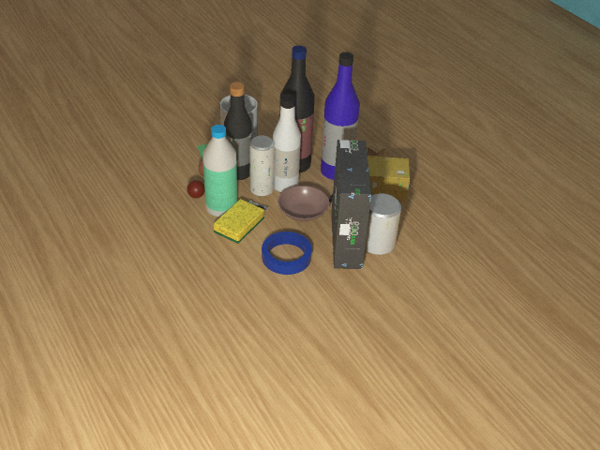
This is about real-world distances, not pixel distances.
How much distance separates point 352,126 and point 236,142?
25.4cm

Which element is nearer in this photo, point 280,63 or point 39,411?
point 39,411

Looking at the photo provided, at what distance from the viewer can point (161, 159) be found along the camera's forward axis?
1.85m

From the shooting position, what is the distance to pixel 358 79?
7.026 feet

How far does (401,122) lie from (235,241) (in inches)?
23.70

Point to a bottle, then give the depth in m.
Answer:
(287, 146), 1.690 m

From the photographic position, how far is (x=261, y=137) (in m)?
1.70

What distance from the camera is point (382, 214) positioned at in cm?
156.5

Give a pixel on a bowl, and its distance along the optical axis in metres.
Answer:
[303, 202], 1.745 metres

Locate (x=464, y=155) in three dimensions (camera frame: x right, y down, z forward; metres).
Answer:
(0.396, -0.168, 1.904)

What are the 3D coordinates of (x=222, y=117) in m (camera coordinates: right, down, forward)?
(-0.179, -0.248, 1.829)

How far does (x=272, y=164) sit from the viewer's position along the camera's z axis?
5.622 ft

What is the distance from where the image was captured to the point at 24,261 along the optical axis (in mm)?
1587

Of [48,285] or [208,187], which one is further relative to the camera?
[208,187]

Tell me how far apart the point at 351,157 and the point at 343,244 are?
172 millimetres

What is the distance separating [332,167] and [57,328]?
2.283 ft

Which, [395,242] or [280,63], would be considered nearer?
[395,242]

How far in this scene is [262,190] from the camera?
68.76 inches

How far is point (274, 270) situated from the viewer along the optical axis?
62.43 inches
